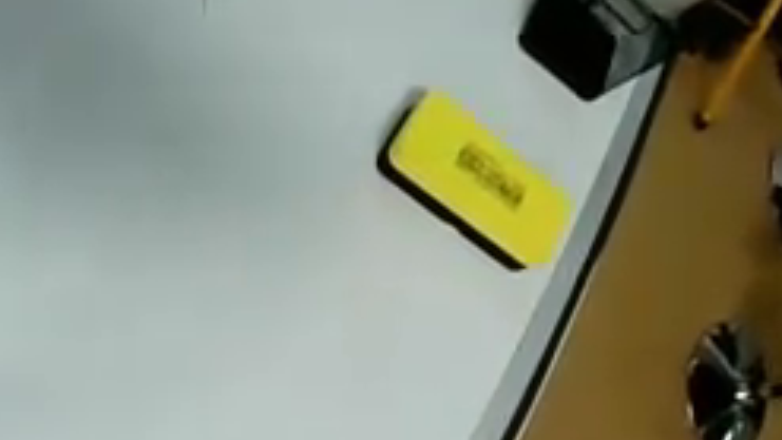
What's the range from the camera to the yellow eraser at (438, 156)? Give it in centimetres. 35.5 cm
